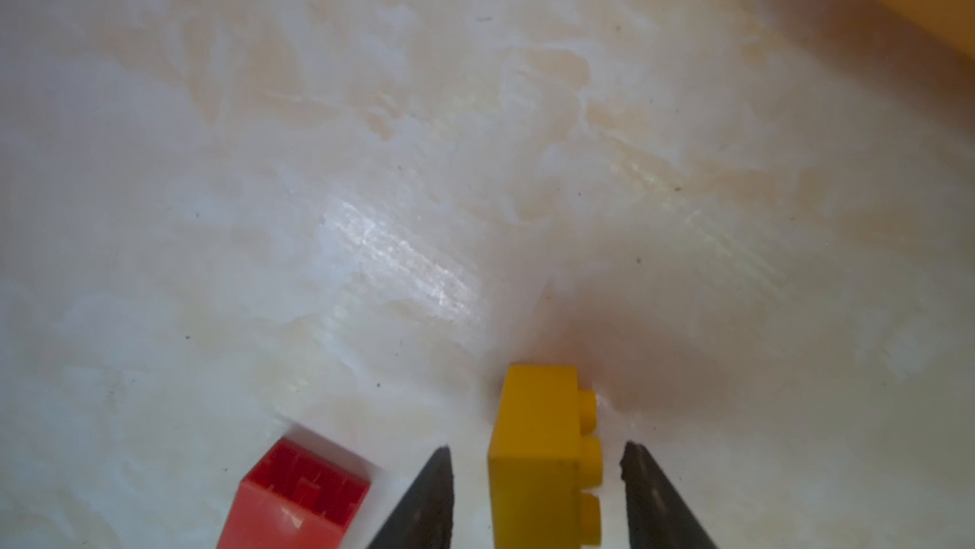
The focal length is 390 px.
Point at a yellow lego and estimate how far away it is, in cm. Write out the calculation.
Location: (546, 451)
Edge pixels: (489, 486), (595, 486)
Apparent size = 595 - 489 = 106 px
True size: about 2.3 cm
Depth = focal length * true size / apparent size = 390 * 2.3 / 106 = 8.5 cm
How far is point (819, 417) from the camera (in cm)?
10.6
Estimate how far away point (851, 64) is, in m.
0.084
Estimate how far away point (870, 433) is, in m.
0.106
